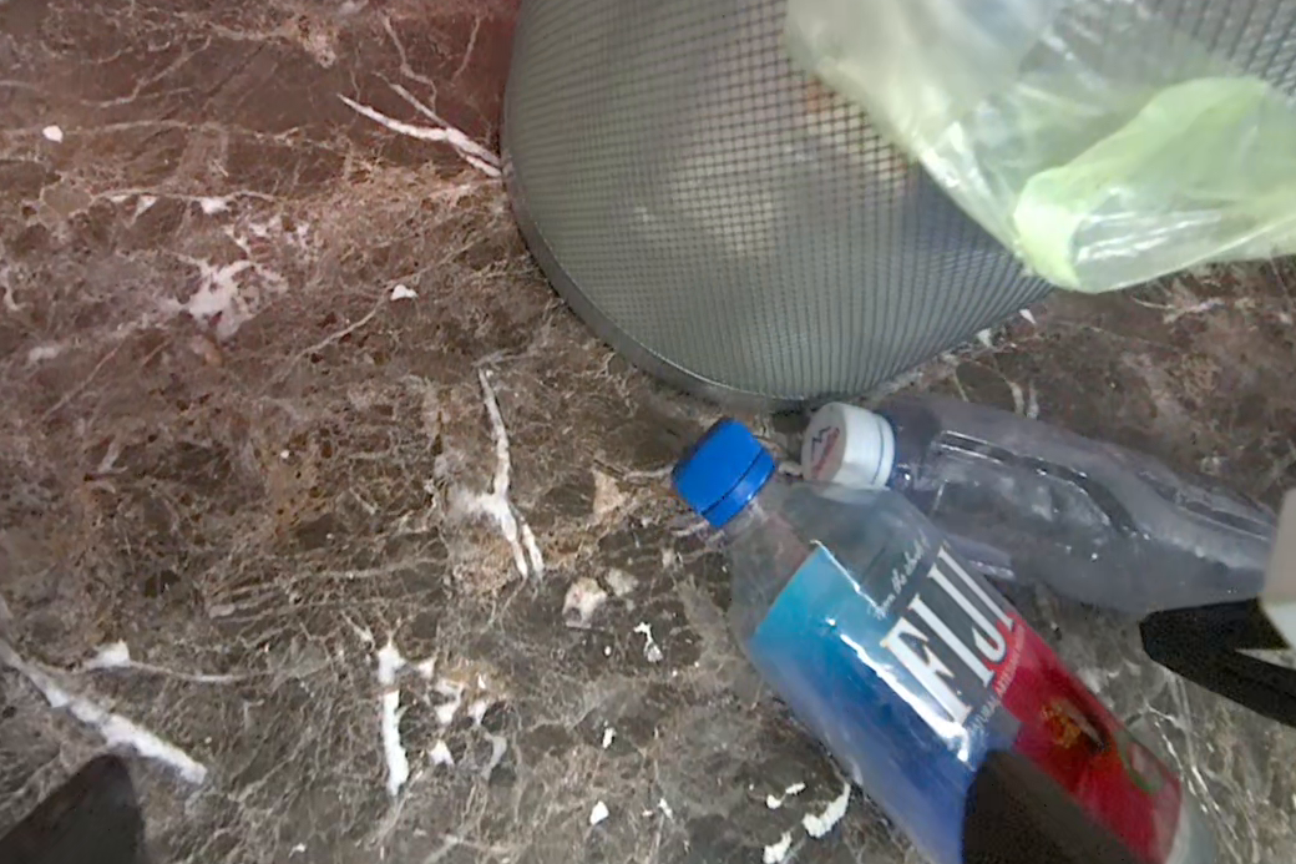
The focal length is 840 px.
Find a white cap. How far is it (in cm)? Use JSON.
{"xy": [846, 444], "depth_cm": 28.8}
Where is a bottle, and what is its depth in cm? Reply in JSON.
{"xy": [1095, 521], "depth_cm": 29.0}
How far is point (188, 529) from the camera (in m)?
0.262
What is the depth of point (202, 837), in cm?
23.1
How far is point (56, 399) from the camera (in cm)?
26.8
